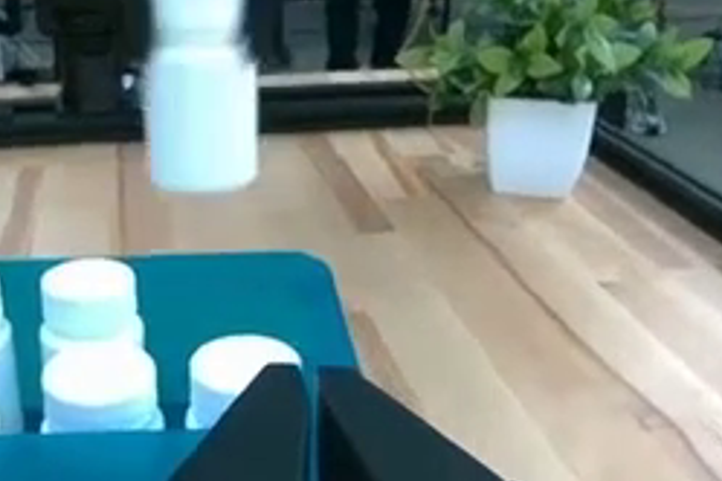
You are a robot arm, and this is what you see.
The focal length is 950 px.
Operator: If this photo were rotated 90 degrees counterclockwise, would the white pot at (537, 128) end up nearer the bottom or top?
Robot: top
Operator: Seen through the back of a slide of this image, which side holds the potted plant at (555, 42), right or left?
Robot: left
